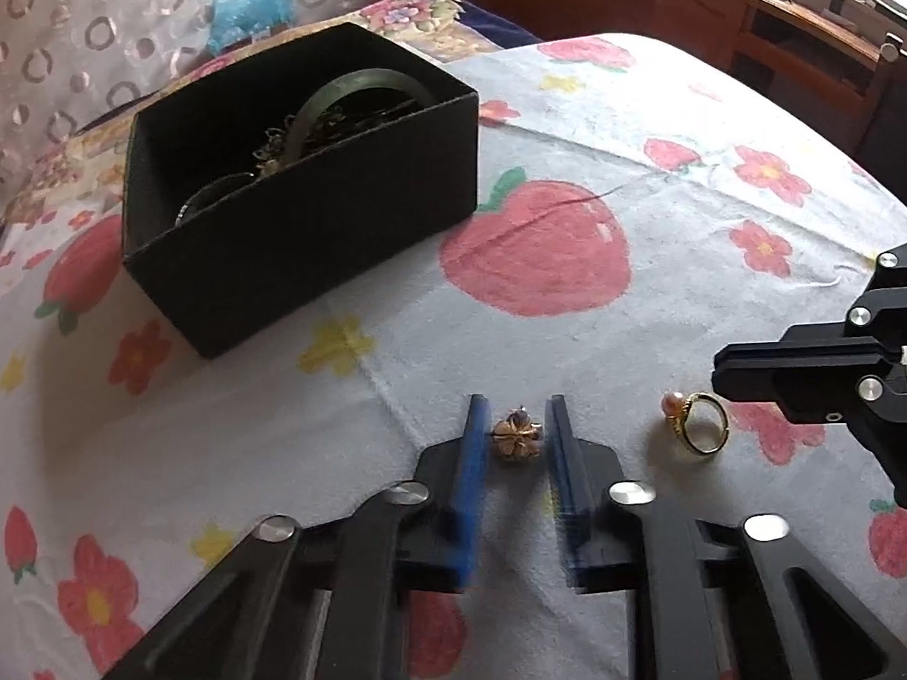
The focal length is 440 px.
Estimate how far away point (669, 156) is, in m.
0.222
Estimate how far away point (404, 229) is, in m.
0.160
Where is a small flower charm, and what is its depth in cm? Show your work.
Pixel: (517, 437)
Opposite edges: (498, 454), (536, 424)
Size in pixels = √((536 - 498)² + (454 - 424)²) = 48 px
Physical size ≈ 1.4 cm
Distance = focal length · physical size / size in pixels = 440 · 1.4 / 48 = 12.8 cm
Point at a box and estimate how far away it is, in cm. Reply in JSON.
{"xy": [310, 227], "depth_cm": 12.9}
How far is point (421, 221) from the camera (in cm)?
16.3
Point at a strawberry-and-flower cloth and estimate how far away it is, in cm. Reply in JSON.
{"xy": [648, 227], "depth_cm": 18.6}
